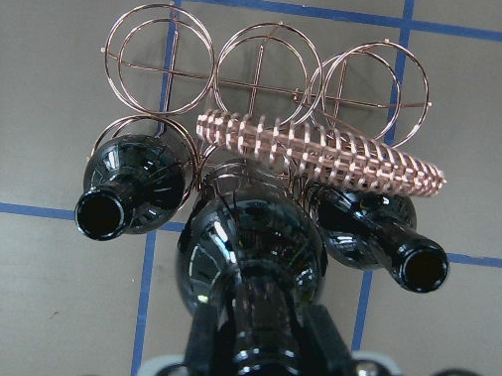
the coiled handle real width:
1.8 cm
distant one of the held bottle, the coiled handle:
the held bottle
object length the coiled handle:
9.3 cm
